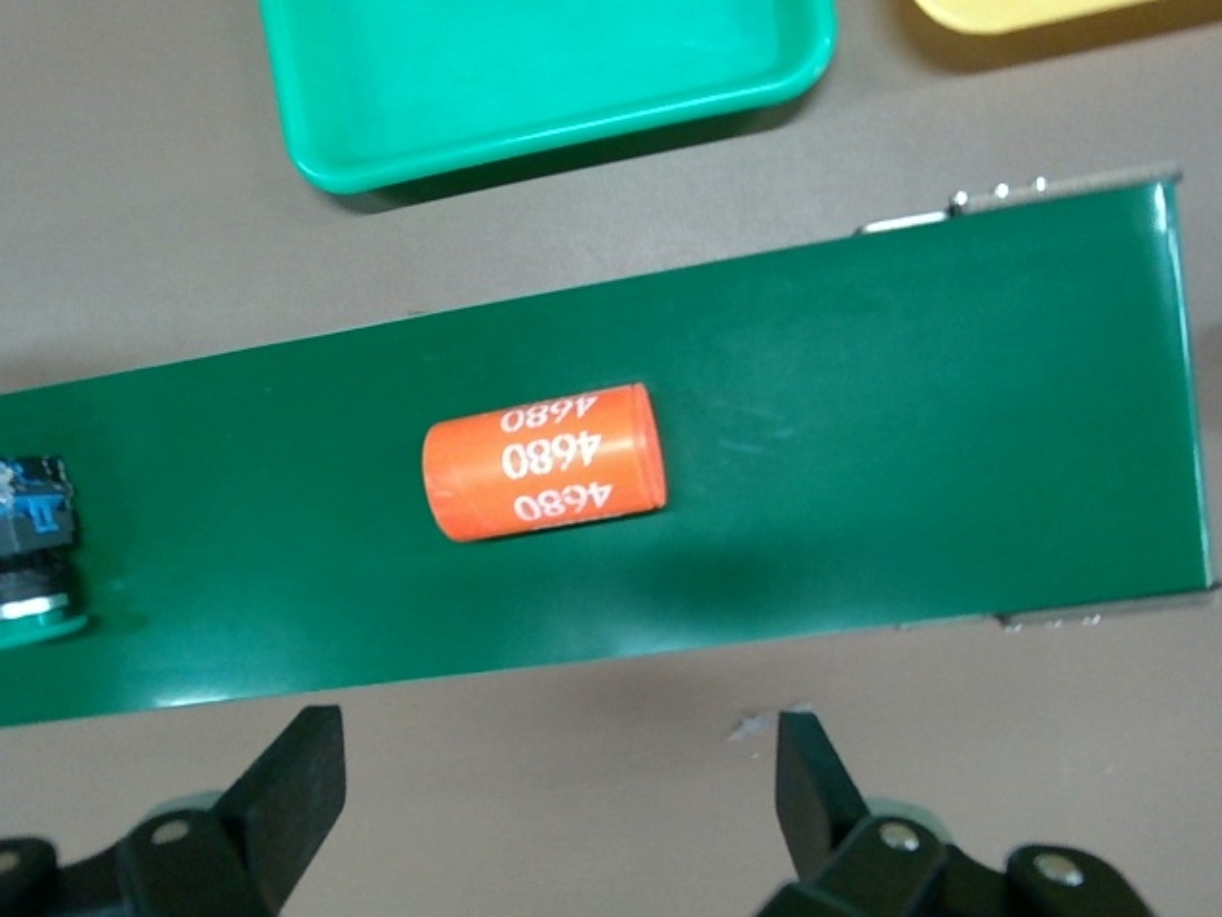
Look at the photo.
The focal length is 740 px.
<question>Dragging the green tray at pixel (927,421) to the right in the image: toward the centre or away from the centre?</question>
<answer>Away from the centre</answer>
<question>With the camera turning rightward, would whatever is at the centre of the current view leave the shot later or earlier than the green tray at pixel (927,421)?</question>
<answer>Earlier</answer>
